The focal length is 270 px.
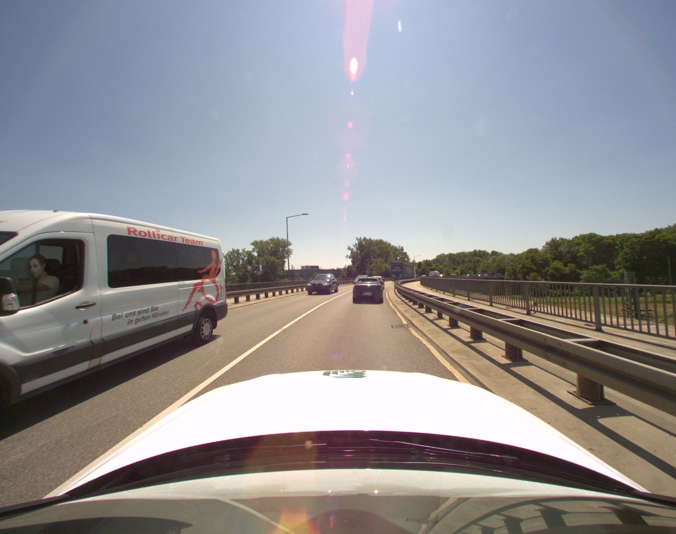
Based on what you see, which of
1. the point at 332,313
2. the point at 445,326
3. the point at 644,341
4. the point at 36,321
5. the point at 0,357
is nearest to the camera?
the point at 0,357

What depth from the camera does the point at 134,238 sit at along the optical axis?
4.15m

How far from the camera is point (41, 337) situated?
2.84 metres

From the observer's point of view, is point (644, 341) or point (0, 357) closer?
point (0, 357)

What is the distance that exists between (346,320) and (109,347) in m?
6.27

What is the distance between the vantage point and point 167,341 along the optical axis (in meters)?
4.74

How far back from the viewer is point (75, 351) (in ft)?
10.5

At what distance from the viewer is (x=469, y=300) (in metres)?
12.7

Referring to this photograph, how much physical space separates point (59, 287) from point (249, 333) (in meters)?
4.31

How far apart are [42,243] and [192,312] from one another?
2521mm

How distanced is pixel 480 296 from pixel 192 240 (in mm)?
10978

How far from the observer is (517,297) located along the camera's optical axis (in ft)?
28.1

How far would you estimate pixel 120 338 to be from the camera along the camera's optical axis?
3751 mm

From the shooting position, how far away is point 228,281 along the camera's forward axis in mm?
7028

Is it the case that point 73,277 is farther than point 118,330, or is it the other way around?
point 118,330

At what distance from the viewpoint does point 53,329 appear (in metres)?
2.96

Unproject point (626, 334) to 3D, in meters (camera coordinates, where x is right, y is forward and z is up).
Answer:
(5.81, 5.26, -1.35)

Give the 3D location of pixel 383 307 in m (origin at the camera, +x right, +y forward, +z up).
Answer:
(2.22, 12.89, -1.93)

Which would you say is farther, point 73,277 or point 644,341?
point 644,341

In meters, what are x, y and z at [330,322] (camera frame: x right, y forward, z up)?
(-0.23, 8.49, -1.77)

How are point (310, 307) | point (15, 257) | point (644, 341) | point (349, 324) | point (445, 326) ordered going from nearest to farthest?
point (15, 257), point (644, 341), point (445, 326), point (349, 324), point (310, 307)

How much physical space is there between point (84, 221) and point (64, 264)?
1.04 meters

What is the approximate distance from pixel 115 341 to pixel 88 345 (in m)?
0.45
